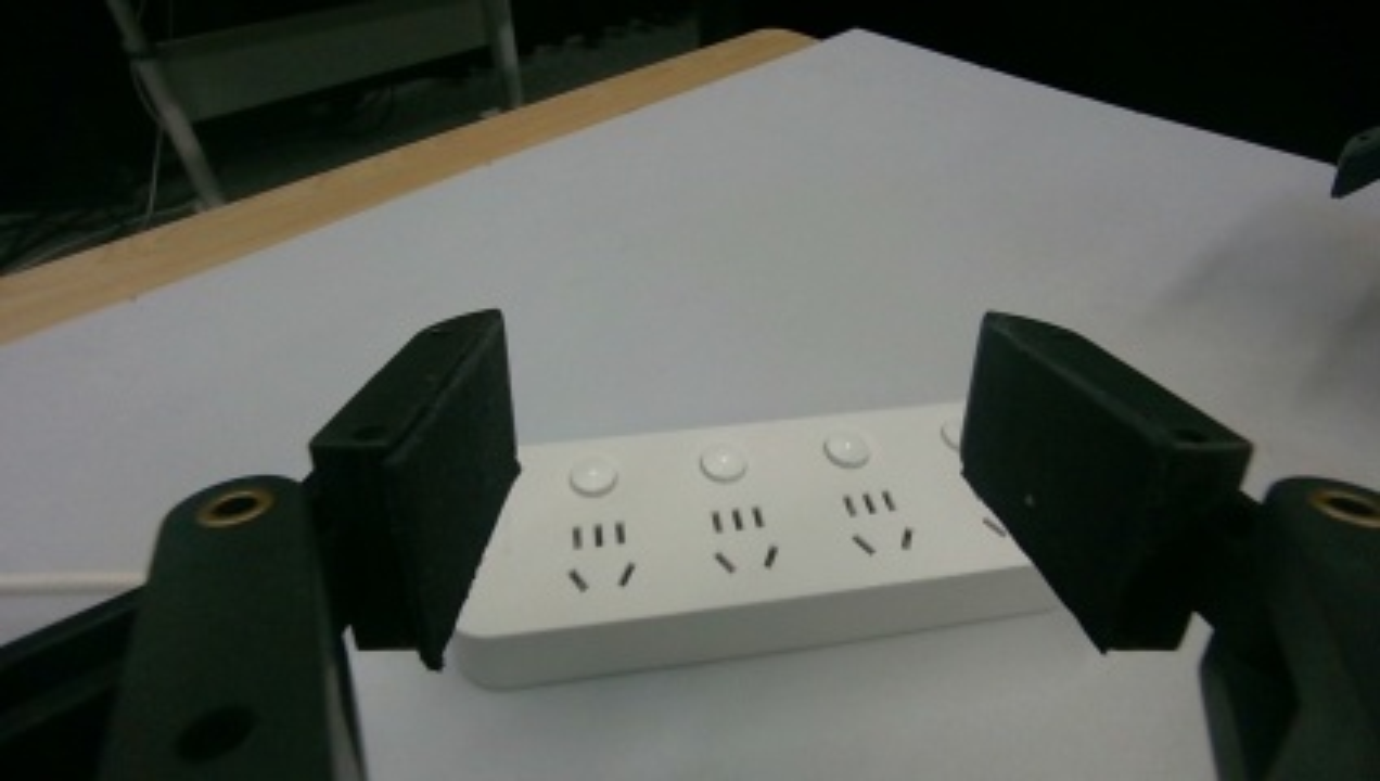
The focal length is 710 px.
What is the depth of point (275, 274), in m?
0.360
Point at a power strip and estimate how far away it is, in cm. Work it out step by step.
Position in the image: (782, 545)
Edges: (724, 428), (756, 653)
Size in pixels = √((756 - 724)² + (653 - 428)²) = 227 px
Physical size ≈ 7.2 cm
Distance = focal length · physical size / size in pixels = 710 · 7.2 / 227 = 22.5 cm
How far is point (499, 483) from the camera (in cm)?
10.1
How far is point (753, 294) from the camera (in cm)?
35.0
